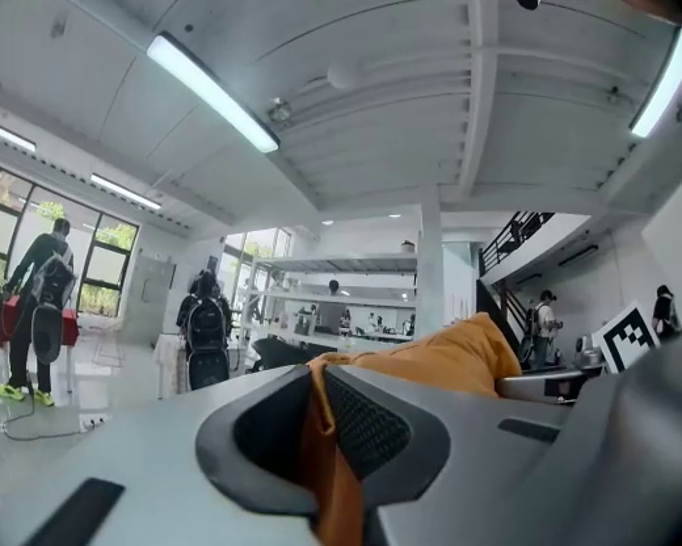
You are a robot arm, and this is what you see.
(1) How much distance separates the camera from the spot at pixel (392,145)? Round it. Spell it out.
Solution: one hundred sixty-seven centimetres
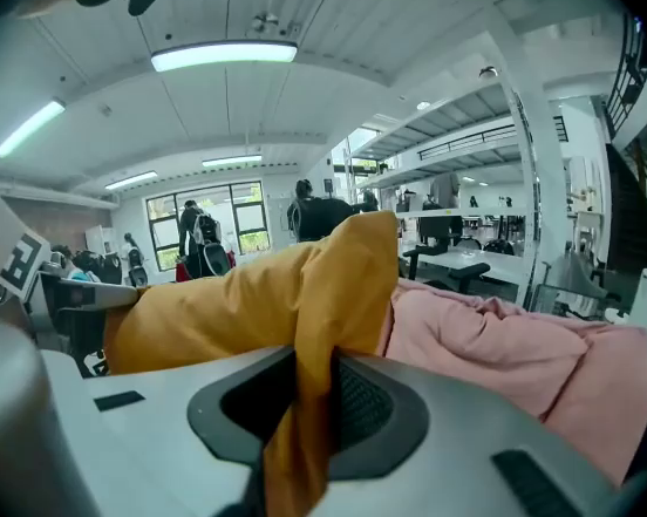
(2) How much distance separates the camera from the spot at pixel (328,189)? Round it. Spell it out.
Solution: five hundred two centimetres
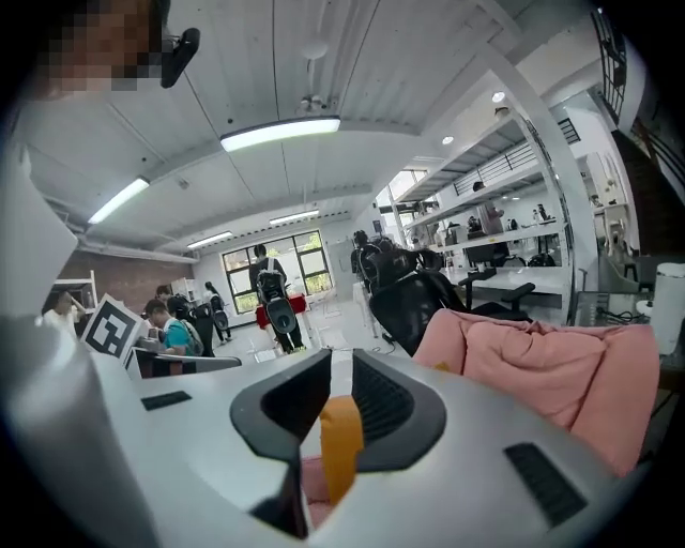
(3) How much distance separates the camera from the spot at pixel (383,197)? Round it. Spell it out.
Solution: five hundred fifty-two centimetres
